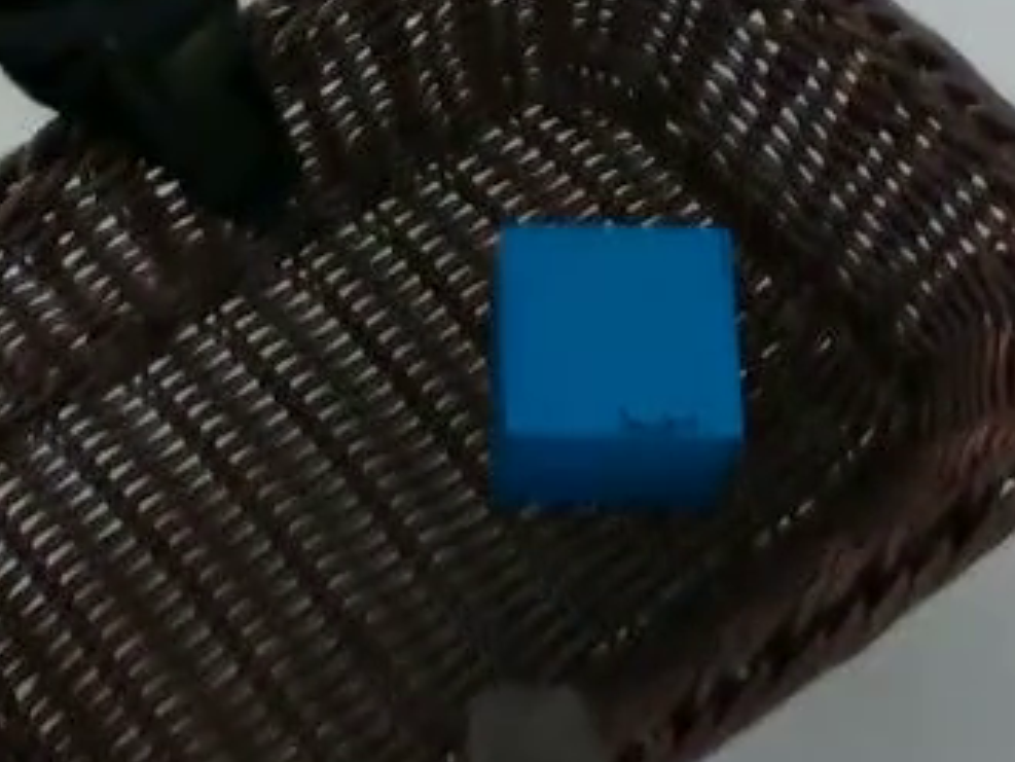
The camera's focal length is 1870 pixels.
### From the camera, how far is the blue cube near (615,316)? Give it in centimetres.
45.6 centimetres

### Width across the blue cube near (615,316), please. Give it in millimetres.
58 millimetres

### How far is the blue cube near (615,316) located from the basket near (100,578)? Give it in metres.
0.148 metres

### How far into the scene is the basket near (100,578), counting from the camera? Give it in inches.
19.1 inches

